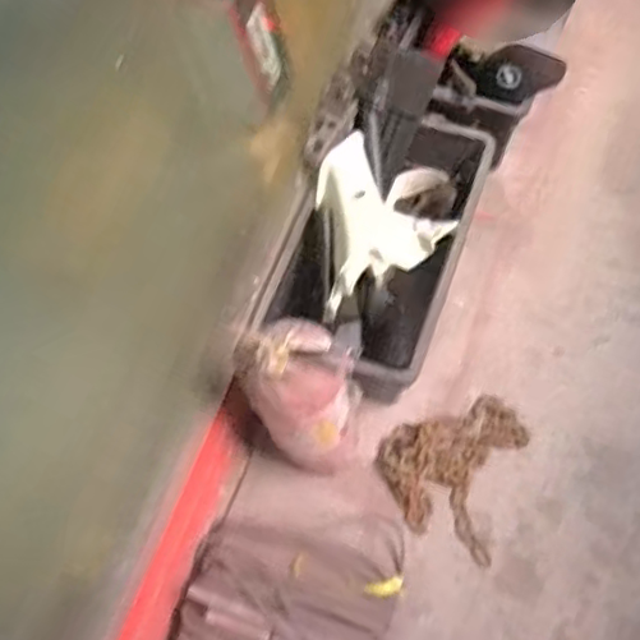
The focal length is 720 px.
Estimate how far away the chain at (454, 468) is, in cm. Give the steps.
Edge pixels: (506, 404), (462, 544)
Actual span: about 28.0 cm
Span in the image = sqrt((506 - 462)^2 + (544 - 404)^2) = 147 px
Depth = focal length * actual span / span in the image = 720 * 28.0 / 147 = 137.1 cm
